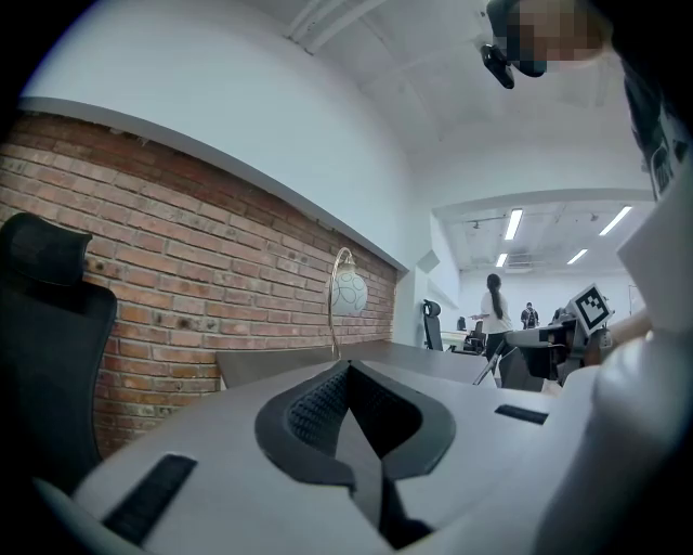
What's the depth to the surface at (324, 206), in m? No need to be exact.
The depth is 0.75 m.

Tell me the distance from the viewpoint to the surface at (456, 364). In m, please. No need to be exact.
It's about 0.69 m away.

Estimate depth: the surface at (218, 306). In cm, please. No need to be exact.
I'd estimate 51 cm.

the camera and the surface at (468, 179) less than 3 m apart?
Yes

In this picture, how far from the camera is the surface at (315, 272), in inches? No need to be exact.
I'd say 34 in.

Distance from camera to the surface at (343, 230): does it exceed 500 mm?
Yes

